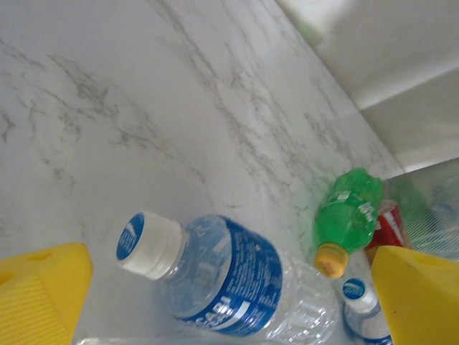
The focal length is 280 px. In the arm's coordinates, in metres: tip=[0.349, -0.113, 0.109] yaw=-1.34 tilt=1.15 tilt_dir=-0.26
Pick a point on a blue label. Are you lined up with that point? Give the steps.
Blue label: at (244, 305)
Going straight down, the gripper lands at: (145, 268)
Error right in the image ≈ 0.050 m
Error up in the image ≈ -0.016 m
Image right, in the arm's axes = (cos(yaw), sin(yaw)) = (cos(-1.34), sin(-1.34)) = (0.229, -0.973)
Image up, in the arm's axes = (-sin(yaw), cos(yaw)) = (0.973, 0.229)
Move = error right * image right + error up * image up = 0.050 * (0.229, -0.973) + (-0.016) * (0.973, 0.229) = (-0.004, -0.052) m
Goal = tip + move = (0.349, -0.113) + (-0.004, -0.052) = (0.345, -0.165) m
Distance to move = sqrt((-0.004)^2 + (-0.052)^2) = 0.052 m
Lined up (within 0.02 m)? 0.052 >= 0.02, so no
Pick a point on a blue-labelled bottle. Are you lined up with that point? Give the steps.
Blue-labelled bottle: at (226, 283)
Going straight down, the gripper lands at: (145, 268)
Error right in the image ≈ 0.035 m
Error up in the image ≈ -0.006 m
Image right, in the arm's axes = (cos(yaw), sin(yaw)) = (cos(-1.34), sin(-1.34)) = (0.229, -0.973)
Image up, in the arm's axes = (-sin(yaw), cos(yaw)) = (0.973, 0.229)
Move = error right * image right + error up * image up = 0.035 * (0.229, -0.973) + (-0.006) * (0.973, 0.229) = (0.002, -0.035) m
Goal = tip + move = (0.349, -0.113) + (0.002, -0.035) = (0.351, -0.148) m
Distance to move = sqrt(0.002^2 + (-0.035)^2) = 0.035 m
Lined up (within 0.02 m)? 0.035 >= 0.02, so no
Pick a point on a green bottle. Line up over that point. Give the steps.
Green bottle: at (346, 215)
Going straight down, the gripper lands at: (145, 268)
Error right in the image ≈ 0.226 m
Error up in the image ≈ 0.068 m
Image right, in the arm's axes = (cos(yaw), sin(yaw)) = (cos(-1.34), sin(-1.34)) = (0.229, -0.973)
Image up, in the arm's axes = (-sin(yaw), cos(yaw)) = (0.973, 0.229)
Move = error right * image right + error up * image up = 0.226 * (0.229, -0.973) + 0.068 * (0.973, 0.229) = (0.118, -0.204) m
Goal = tip + move = (0.349, -0.113) + (0.118, -0.204) = (0.467, -0.317) m
Distance to move = sqrt(0.118^2 + (-0.204)^2) = 0.236 m
Lined up to begin with (within 0.02 m)? 0.236 >= 0.02, so no
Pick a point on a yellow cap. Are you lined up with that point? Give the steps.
Yellow cap: at (332, 256)
Going straight down, the gripper lands at: (145, 268)
Error right in the image ≈ 0.200 m
Error up in the image ≈ 0.024 m
Image right, in the arm's axes = (cos(yaw), sin(yaw)) = (cos(-1.34), sin(-1.34)) = (0.229, -0.973)
Image up, in the arm's axes = (-sin(yaw), cos(yaw)) = (0.973, 0.229)
Move = error right * image right + error up * image up = 0.200 * (0.229, -0.973) + 0.024 * (0.973, 0.229) = (0.069, -0.189) m
Goal = tip + move = (0.349, -0.113) + (0.069, -0.189) = (0.418, -0.302) m
Distance to move = sqrt(0.069^2 + (-0.189)^2) = 0.201 m
Lined up (within 0.02 m)? 0.201 >= 0.02, so no
